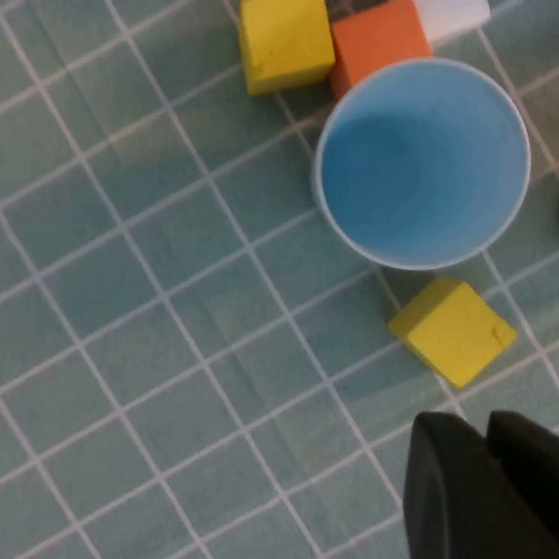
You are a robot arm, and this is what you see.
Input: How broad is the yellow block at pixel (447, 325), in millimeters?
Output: ~44 millimeters
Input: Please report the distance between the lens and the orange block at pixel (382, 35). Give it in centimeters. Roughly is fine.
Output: ~30 centimeters
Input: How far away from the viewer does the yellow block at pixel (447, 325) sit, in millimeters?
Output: ~306 millimeters
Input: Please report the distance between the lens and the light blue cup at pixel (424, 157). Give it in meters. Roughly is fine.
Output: ~0.32 meters
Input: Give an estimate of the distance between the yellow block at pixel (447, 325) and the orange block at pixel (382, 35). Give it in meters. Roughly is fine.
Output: ~0.13 meters
